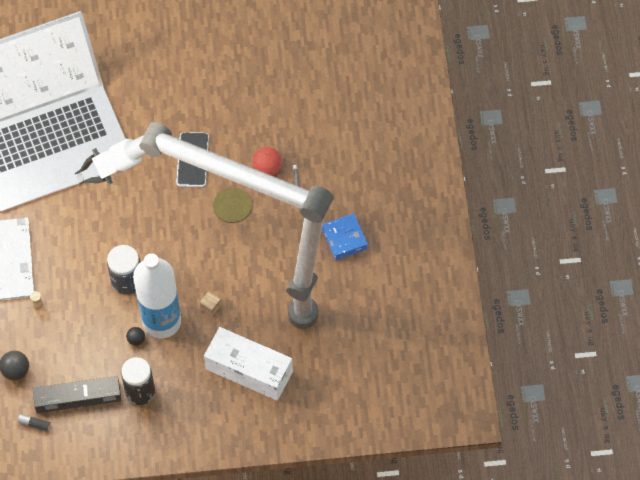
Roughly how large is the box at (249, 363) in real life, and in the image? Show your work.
Actual size: about 18.8 cm
Opposite edges: (209, 346), (287, 380)
Size in pixels = sqrt((287 - 209)^2 + (380 - 346)^2) = 85 px
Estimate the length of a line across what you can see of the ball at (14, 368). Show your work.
Actual size: about 6.4 cm
Opposite edges: (14, 351), (14, 380)
Size in pixels = 380 - 351 = 29 px
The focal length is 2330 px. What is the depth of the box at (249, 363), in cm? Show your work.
Depth = focal length * actual size / size in pixels = 2330 * 18.8 / 85 = 515.3 cm
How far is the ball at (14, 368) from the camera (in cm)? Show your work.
Depth = focal length * actual size / size in pixels = 2330 * 6.4 / 29 = 514.2 cm
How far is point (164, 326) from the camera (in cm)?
519.0
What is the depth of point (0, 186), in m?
5.409
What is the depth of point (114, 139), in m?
5.461
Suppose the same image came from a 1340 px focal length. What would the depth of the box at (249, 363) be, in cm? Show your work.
Depth = focal length * actual size / size in pixels = 1340 * 18.8 / 85 = 296.4 cm
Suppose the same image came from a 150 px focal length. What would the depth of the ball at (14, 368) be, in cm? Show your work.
Depth = focal length * actual size / size in pixels = 150 * 6.4 / 29 = 33.1 cm
